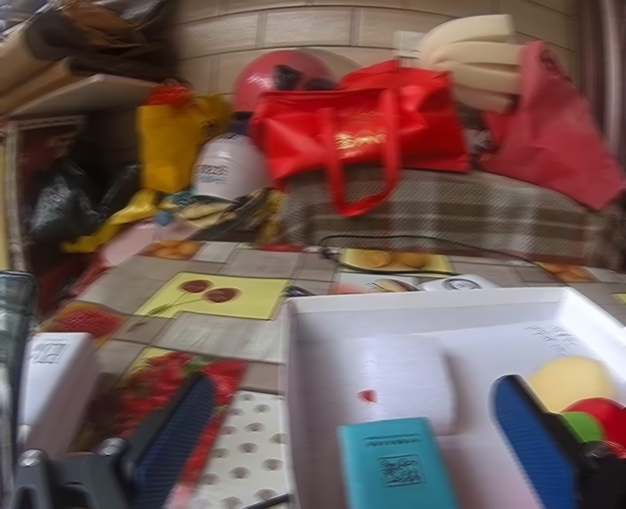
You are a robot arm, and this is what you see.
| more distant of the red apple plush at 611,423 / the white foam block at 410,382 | The white foam block |
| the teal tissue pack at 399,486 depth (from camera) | 11.9 cm |
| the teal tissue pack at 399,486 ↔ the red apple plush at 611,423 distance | 11.1 cm |
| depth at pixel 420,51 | 59.7 cm |
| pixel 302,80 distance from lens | 67.0 cm |
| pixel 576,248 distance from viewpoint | 50.1 cm |
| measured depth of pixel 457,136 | 57.4 cm |
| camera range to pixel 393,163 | 52.4 cm |
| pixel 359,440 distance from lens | 14.6 cm |
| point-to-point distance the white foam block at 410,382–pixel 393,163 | 40.5 cm |
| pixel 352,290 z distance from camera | 39.7 cm |
